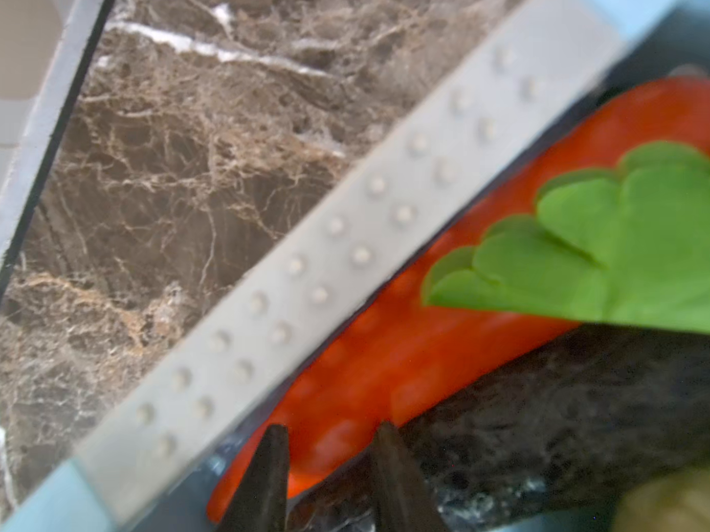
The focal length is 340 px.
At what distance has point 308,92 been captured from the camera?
0.123m

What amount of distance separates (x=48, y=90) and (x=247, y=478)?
0.726 feet

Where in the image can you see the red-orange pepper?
(399, 357)

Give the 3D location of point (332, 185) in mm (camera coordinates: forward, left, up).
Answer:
(123, 9, 28)

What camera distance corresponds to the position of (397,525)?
0.218 ft

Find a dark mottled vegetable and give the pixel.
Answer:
[586, 405]

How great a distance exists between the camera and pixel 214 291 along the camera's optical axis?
12.5cm

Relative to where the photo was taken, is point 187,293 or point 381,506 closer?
point 381,506

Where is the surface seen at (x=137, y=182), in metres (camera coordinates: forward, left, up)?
(0.126, 0.085, 0.031)

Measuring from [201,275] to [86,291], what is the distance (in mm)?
48

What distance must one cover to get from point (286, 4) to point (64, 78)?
14.5 cm

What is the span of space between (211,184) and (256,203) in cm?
1.9

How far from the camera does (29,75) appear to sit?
16.3 centimetres

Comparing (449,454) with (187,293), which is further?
(187,293)

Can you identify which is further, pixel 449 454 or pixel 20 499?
pixel 20 499

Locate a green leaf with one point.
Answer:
(665,261)

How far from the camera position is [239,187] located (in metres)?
0.124

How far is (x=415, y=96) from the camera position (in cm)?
12.2

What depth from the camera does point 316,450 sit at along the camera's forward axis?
0.303 feet

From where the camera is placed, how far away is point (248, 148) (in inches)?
4.90
